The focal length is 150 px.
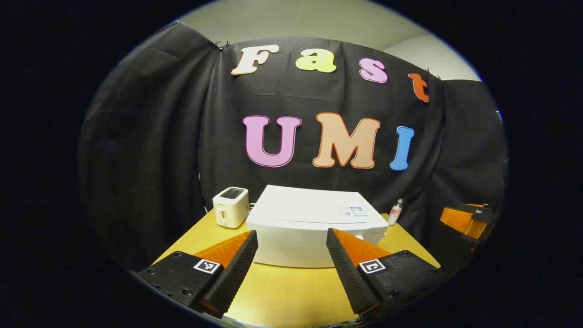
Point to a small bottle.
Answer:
(395,212)

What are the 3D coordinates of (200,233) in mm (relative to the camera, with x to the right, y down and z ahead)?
(-385, 321, 464)

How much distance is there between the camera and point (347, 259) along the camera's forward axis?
0.079 m

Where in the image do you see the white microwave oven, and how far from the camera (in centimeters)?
(314, 223), 32.9 centimeters

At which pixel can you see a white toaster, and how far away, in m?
[231,206], 0.546 m

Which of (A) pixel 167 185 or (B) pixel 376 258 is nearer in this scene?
(B) pixel 376 258

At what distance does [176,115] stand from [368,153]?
1016mm

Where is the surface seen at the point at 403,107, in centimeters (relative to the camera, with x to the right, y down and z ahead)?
(62.3, -37.6, 56.0)

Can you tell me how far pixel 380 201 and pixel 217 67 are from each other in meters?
1.387

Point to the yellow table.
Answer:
(282, 291)

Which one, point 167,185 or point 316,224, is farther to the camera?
point 167,185

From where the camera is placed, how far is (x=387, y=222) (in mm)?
619

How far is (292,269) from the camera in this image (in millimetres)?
362

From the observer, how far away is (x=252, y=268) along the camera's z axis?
1.172 feet

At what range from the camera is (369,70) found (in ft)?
1.854

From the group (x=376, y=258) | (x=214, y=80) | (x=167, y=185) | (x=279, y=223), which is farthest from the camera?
(x=214, y=80)

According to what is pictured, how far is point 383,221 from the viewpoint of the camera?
326 millimetres

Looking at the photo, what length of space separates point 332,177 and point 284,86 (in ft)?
1.977

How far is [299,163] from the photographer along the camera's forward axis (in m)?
0.724

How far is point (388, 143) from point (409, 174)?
0.264 metres

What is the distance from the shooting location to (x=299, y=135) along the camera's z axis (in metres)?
0.696
